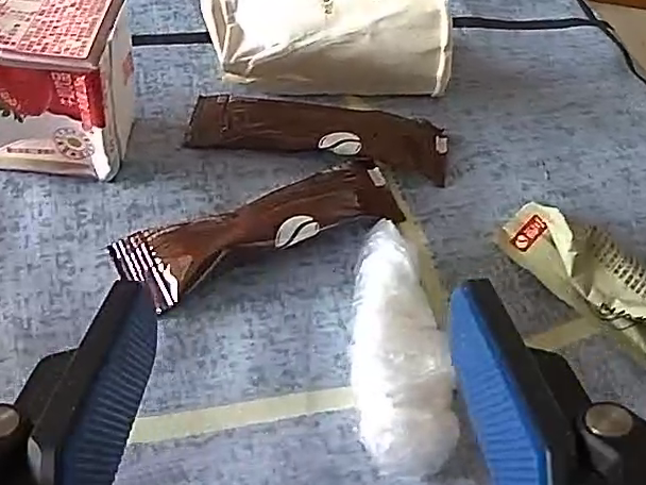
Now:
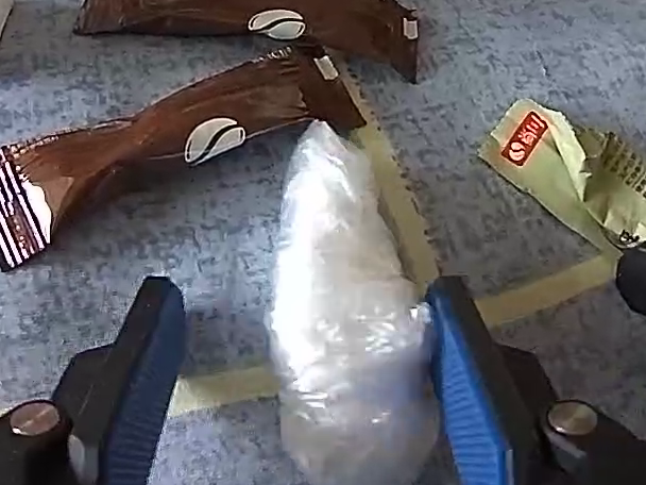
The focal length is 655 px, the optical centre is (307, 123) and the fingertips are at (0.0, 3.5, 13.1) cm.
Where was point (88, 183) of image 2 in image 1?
[205, 261]
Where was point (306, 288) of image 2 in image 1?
[377, 332]
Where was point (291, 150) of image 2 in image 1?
[356, 238]
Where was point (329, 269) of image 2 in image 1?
[393, 319]
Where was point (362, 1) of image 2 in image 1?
[404, 125]
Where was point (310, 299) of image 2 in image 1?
[380, 340]
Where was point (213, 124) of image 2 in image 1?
[295, 220]
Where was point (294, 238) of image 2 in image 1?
[367, 298]
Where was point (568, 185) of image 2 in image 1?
[560, 266]
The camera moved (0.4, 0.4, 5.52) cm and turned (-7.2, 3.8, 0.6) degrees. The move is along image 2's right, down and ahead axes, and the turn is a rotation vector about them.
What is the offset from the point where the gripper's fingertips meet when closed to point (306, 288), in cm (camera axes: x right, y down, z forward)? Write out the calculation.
Same point in image 1: (377, 332)
Lens distortion: too large to triangulate
Depth ≈ 11.2 cm
Right of the camera = (x - centre x) * depth / focal length = (306 - 307) * 11.2 / 655 = 0.0 cm
Down from the camera = (y - centre y) * depth / focal length = (288 - 123) * 11.2 / 655 = 2.8 cm
From the fingertips = (right, down, depth) - fingertips = (0.0, 2.8, 11.2) - (0.0, 3.5, 13.1) = (0.0, -0.7, -1.9) cm
Between the fingers? maybe
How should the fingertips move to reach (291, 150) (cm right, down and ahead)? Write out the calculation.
Same point in image 1: (356, 238)
Lens distortion: too large to triangulate
Depth ≈ 15.2 cm
Right of the camera = (x - centre x) * depth / focal length = (291 - 307) * 15.2 / 655 = -0.4 cm
Down from the camera = (y - centre y) * depth / focal length = (150 - 123) * 15.2 / 655 = 0.6 cm
From the fingertips = (right, down, depth) - fingertips = (-0.4, 0.6, 15.2) - (0.0, 3.5, 13.1) = (-0.4, -2.9, 2.1) cm
Between the fingers? no
